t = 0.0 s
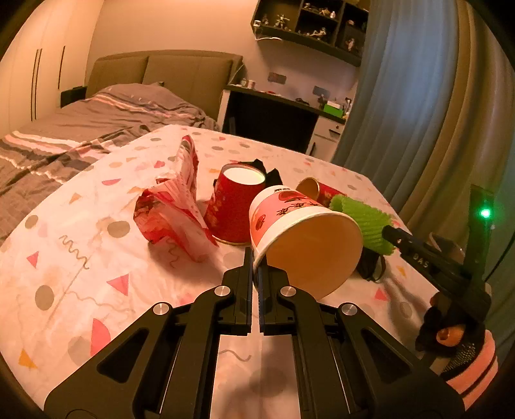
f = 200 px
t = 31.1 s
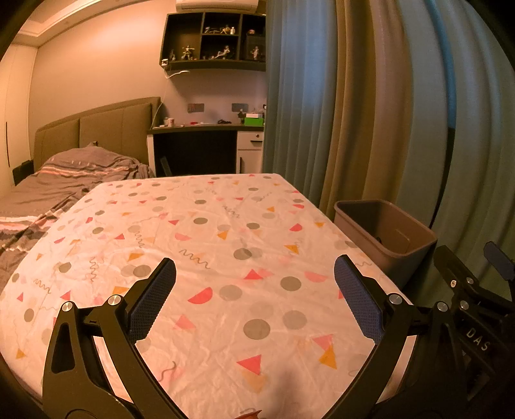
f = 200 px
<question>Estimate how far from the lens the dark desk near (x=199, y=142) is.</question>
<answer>159 cm, roughly.</answer>
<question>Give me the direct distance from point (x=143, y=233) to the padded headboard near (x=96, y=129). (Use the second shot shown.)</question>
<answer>About 181 cm apart.</answer>
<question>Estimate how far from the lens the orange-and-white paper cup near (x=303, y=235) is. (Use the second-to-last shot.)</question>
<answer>Roughly 15 cm.</answer>
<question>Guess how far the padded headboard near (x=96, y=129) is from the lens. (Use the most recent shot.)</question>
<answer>Approximately 133 cm.</answer>
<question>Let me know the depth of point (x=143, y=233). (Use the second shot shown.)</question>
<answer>About 36 cm from the camera.</answer>
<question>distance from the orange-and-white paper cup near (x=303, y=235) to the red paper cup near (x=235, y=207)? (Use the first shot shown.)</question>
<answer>Best guess: 9 cm.</answer>
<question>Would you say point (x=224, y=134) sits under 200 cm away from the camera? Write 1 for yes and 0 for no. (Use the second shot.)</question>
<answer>1</answer>
